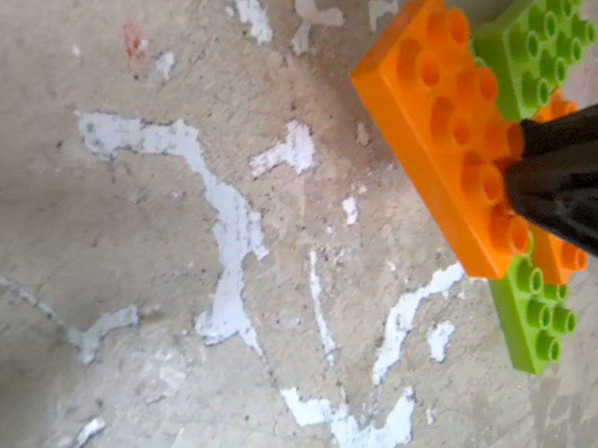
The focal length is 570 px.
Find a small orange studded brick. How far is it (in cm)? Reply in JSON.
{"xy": [427, 93], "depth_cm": 13.1}
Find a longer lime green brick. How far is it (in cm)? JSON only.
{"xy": [539, 38], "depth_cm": 18.7}
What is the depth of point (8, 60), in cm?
10.9
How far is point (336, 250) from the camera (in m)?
0.17
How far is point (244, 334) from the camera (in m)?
0.14
